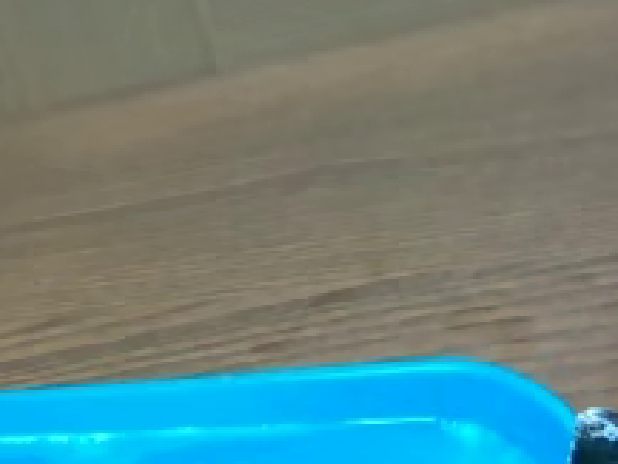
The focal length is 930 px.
Query: How far back from the spot at (215, 271) is the spot at (365, 38) along the optical axis? Round it. Say it as you would aloud.
Result: Seven inches
Query: Can you estimate how far the spot at (215, 271) is from the spot at (365, 38)? Round it. Say it as you would aloud.
Result: Ten inches
Query: What's the camera's distance to the spot at (468, 126)? Round it. Say it as you would aloud.
Result: Twenty inches
Query: Which one is more distant from the lens: the spot at (81, 251) or the spot at (488, 388)?
Result: The spot at (81, 251)
